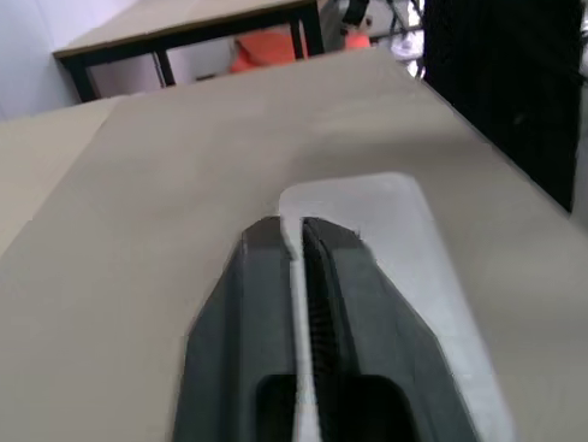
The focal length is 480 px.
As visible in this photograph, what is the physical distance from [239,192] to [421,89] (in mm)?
257

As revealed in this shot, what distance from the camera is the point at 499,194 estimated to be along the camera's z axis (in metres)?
0.303

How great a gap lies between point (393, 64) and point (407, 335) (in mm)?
595

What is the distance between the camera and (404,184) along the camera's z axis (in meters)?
0.323

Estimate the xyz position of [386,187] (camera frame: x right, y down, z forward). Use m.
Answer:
(0.061, -0.023, 0.322)

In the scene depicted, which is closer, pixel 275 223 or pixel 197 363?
pixel 197 363

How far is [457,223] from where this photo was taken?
276mm

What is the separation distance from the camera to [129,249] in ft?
1.055

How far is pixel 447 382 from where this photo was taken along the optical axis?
65 millimetres

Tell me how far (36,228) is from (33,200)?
6.3 centimetres

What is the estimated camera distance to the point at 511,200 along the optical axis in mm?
295

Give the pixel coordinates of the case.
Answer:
(395, 213)

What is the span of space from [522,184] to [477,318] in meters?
0.136

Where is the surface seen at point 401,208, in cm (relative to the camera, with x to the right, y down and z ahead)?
(6.4, -0.7, 29.2)

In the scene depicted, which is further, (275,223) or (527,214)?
(527,214)

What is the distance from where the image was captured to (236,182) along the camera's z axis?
0.381 m

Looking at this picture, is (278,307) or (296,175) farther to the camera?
(296,175)

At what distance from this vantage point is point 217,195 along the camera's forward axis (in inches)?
14.47
